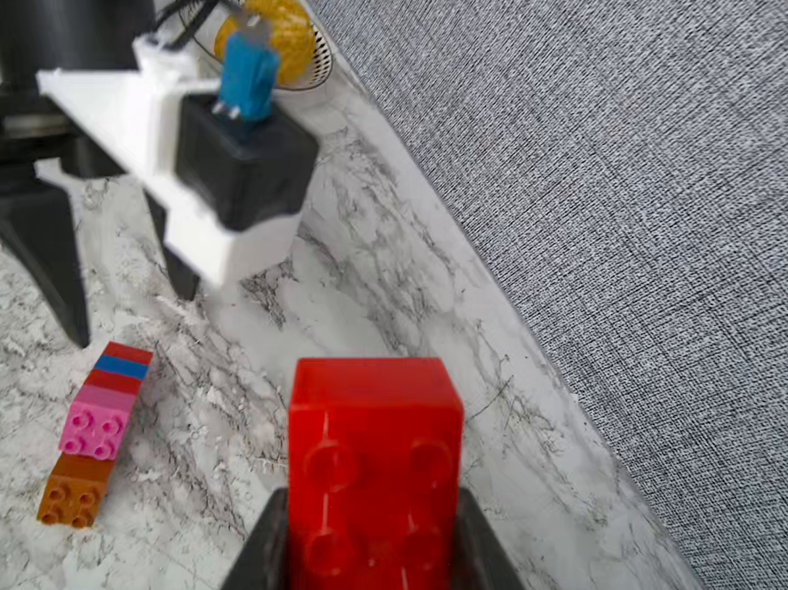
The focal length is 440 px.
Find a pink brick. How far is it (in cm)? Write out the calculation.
Position in the image: (97, 421)
Opposite edges: (87, 456), (105, 389)
Apparent size = √((105 - 87)² + (456 - 389)²) = 69 px
Actual size ≈ 3.9 cm
Distance = focal length · actual size / apparent size = 440 · 3.9 / 69 = 24.9 cm
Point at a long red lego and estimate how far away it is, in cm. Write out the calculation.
Position in the image: (377, 413)
Opposite edges: (289, 515), (454, 515)
Apparent size = 454 - 289 = 165 px
Actual size ≈ 3.0 cm
Distance = focal length · actual size / apparent size = 440 · 3.0 / 165 = 8.0 cm
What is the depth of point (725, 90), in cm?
42.5
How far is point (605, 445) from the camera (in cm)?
56.2
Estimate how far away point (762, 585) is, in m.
0.50
